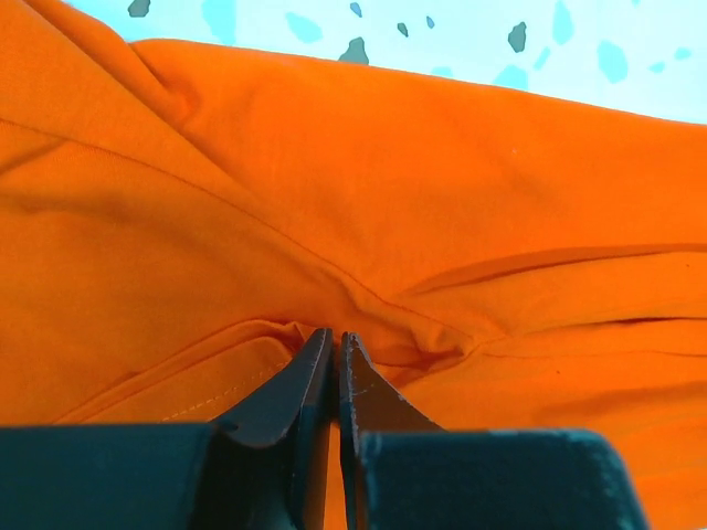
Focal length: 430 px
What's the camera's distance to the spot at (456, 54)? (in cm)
17 centimeters.
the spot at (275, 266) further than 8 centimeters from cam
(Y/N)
Y.
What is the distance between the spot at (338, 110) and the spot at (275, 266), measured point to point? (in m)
0.06 meters.
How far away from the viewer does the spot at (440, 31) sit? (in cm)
17 centimeters.
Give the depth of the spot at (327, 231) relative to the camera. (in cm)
16 centimeters.
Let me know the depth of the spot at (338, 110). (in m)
0.16 meters.
